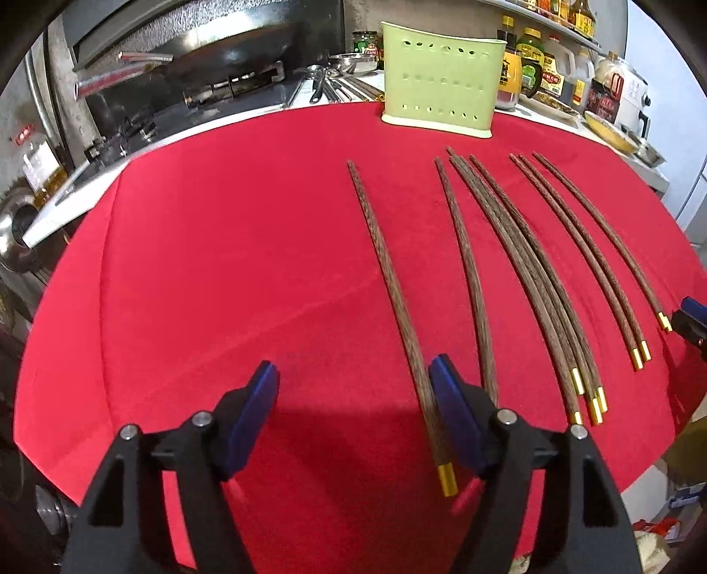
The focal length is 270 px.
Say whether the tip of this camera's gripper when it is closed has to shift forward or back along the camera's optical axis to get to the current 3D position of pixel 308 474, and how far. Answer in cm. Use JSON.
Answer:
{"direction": "back", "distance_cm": 3.0}

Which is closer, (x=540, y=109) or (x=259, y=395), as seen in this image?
(x=259, y=395)

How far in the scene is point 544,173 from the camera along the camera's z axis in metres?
0.225

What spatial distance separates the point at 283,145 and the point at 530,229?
25.5 cm

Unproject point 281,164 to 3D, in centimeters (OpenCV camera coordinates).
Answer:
(-6.8, -12.8, 23.4)

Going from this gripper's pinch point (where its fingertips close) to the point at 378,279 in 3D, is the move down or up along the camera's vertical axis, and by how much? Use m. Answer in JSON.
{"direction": "up", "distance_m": 0.045}

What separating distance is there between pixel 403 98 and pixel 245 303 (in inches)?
11.18

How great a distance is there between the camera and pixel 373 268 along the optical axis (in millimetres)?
159

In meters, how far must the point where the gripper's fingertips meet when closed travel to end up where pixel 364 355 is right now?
0.009

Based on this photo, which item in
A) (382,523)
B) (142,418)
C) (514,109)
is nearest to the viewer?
(382,523)

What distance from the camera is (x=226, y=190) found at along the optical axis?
0.218 metres

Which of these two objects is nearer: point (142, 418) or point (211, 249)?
point (142, 418)

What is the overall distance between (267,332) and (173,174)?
0.272 meters

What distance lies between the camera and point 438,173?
215 millimetres

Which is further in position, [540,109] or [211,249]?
[540,109]

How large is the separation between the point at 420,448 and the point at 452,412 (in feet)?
0.099

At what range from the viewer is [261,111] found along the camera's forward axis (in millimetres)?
341

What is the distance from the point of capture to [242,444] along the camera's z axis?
2.87 inches

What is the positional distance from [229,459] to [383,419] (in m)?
0.072

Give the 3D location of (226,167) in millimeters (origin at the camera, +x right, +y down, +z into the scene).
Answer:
(-134, -139, 244)

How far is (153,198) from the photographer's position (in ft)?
0.757

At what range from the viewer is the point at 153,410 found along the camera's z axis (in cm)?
11.5

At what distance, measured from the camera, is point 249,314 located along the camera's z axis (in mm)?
146

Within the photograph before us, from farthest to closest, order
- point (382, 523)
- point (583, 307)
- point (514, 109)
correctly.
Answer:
point (514, 109), point (583, 307), point (382, 523)

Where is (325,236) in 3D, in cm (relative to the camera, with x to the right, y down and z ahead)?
(-1.8, -4.0, 17.5)

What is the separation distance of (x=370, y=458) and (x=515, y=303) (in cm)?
11.8

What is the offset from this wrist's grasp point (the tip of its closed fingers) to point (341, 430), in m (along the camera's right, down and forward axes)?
(-0.005, 0.025, -0.019)
